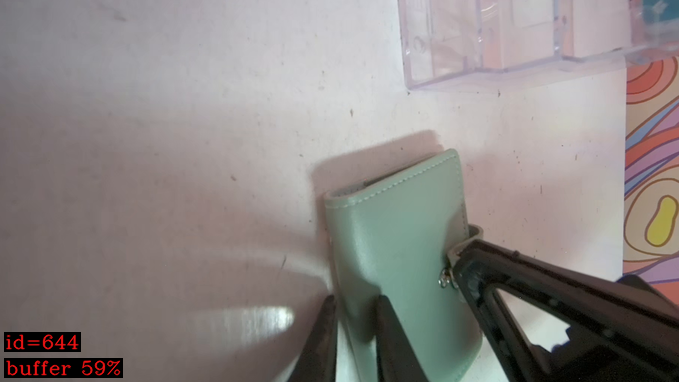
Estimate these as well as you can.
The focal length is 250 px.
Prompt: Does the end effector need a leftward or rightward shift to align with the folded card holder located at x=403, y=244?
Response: right

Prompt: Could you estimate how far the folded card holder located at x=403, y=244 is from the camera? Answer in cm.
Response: 10.0 cm

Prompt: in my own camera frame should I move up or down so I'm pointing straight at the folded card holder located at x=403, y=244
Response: up

